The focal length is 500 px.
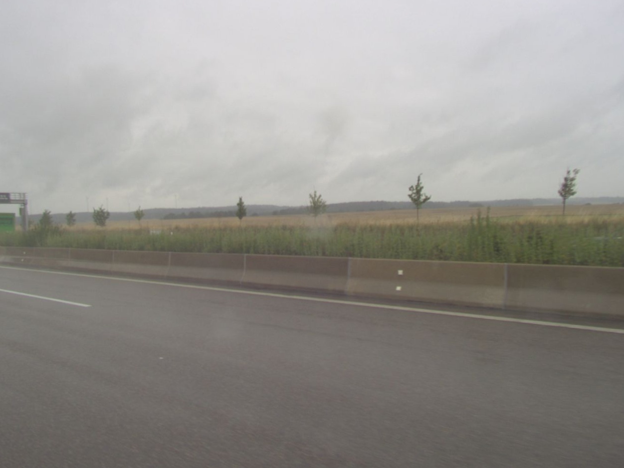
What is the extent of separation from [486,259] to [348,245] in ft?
10.9

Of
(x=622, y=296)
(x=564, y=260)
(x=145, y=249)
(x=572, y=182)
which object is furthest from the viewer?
(x=572, y=182)

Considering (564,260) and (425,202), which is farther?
(425,202)

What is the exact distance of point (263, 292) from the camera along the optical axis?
1308 centimetres

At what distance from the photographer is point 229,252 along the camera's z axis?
14841mm

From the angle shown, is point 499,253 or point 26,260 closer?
point 499,253

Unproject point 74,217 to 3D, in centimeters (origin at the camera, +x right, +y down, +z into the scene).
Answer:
(-3733, -252, 7587)

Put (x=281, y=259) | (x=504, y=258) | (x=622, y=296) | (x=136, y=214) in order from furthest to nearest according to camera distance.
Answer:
(x=136, y=214)
(x=281, y=259)
(x=504, y=258)
(x=622, y=296)

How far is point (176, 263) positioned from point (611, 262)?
11.7m

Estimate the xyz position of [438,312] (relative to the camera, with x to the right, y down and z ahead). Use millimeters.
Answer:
(2550, 1554, 10435)

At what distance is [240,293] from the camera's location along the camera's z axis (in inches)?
491

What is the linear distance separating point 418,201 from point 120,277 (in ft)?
84.1

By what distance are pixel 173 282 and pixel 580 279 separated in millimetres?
11310

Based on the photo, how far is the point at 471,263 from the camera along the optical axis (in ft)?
35.2

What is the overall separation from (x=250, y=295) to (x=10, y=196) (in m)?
73.7

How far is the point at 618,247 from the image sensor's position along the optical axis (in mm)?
9321

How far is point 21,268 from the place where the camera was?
2323 cm

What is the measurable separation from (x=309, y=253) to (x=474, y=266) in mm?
4445

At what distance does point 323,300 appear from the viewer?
11.9m

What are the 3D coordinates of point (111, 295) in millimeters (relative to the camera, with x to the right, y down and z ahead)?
(-4935, 1472, 11934)

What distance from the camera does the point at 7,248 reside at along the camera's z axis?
25.7 metres

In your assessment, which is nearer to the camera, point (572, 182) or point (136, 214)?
point (572, 182)

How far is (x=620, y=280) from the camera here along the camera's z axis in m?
8.73
